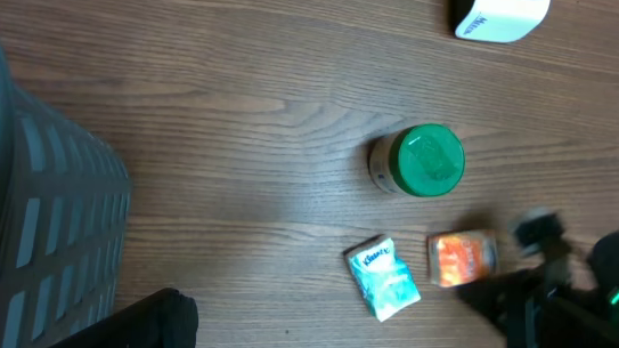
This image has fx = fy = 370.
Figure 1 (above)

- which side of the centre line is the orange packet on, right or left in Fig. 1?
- Right.
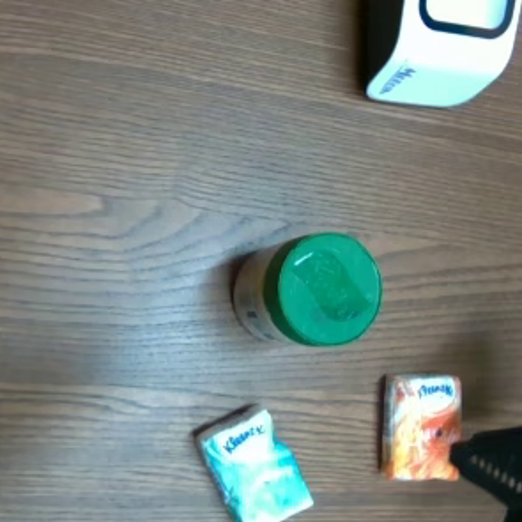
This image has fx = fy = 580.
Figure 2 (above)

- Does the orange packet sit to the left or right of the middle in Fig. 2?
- Right.
